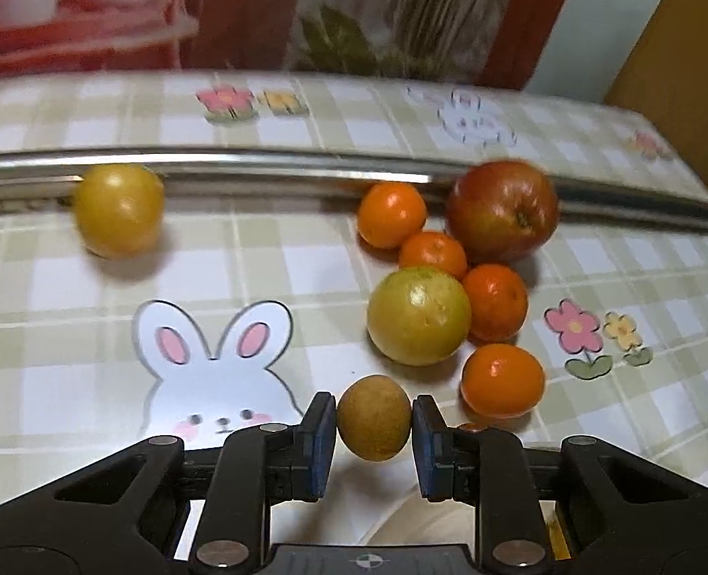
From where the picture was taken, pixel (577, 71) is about 992 millimeters away.
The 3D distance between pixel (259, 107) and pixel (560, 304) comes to 246 millimeters.
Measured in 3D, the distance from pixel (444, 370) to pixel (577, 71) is 1036 millimeters.
